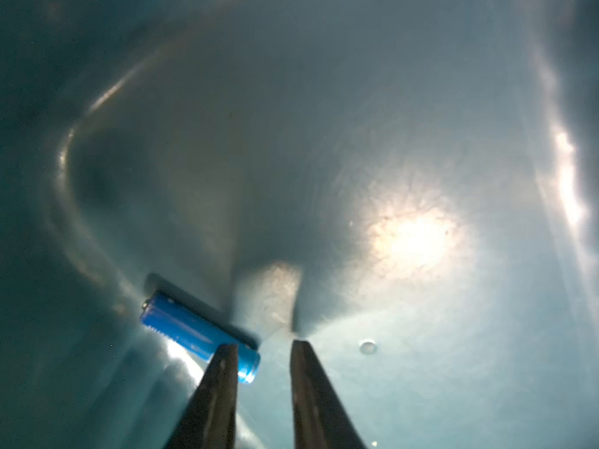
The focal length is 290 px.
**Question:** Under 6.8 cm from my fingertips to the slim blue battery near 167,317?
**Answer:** yep

